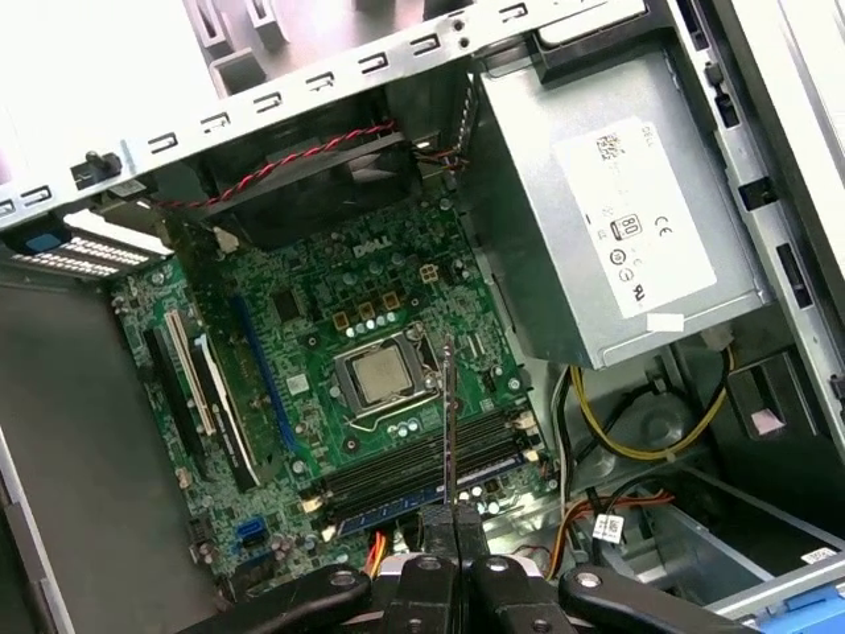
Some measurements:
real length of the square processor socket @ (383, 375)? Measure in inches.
Approx. 2.6 in.
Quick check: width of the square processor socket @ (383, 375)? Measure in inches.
Approx. 1.8 in.
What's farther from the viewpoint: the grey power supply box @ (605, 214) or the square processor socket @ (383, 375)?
The square processor socket.
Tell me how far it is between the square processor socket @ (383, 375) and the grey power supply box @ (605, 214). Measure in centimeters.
Approx. 18.6 cm.
